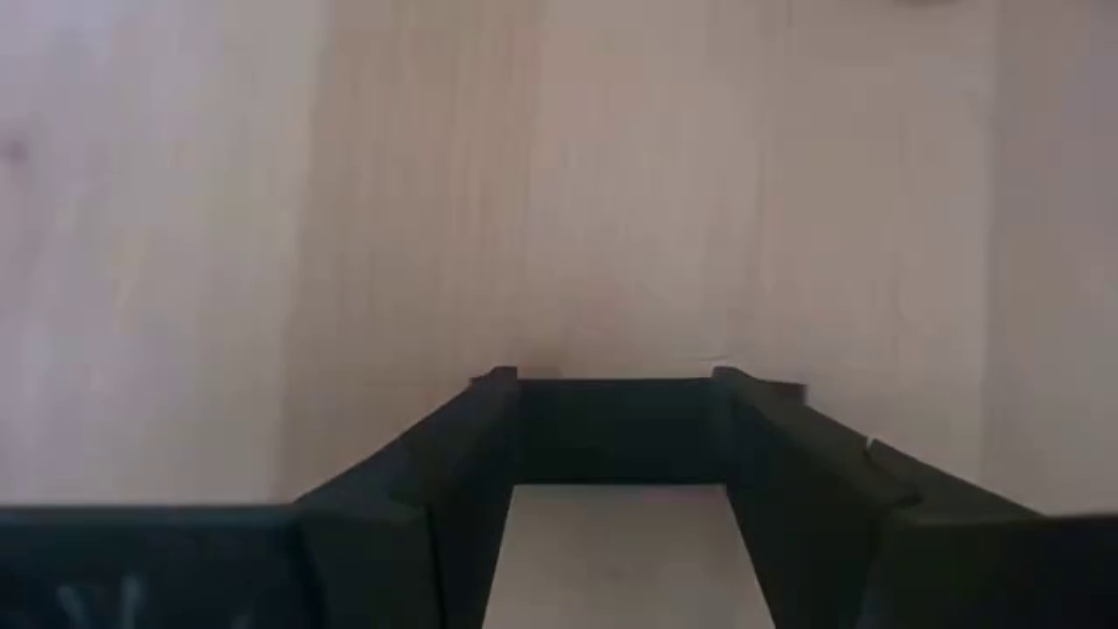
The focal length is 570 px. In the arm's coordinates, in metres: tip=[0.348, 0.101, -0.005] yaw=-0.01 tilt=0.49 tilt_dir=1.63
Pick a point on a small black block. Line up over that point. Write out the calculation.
Small black block: pixel (615, 434)
Spot straight below the gripper: (611, 411)
Offset right in the image ≈ 0.001 m
Offset up in the image ≈ -0.004 m
Image right, in the arm's axes = (cos(yaw), sin(yaw)) = (cos(-0.01), sin(-0.01)) = (1.000, -0.010)
Image up, in the arm's axes = (-sin(yaw), cos(yaw)) = (0.010, 1.000)
Move = offset right × image right + offset up × image up = 0.001 × (1.000, -0.010) + (-0.004) × (0.010, 1.000) = (0.001, -0.004) m
New position = tip + move = (0.348, 0.101) + (0.001, -0.004) = (0.349, 0.097) m
Length of the move = √(0.001² + (-0.004)²) = 0.004 m
Already lined up (within 0.02 m)? 0.004 < 0.02, so yes
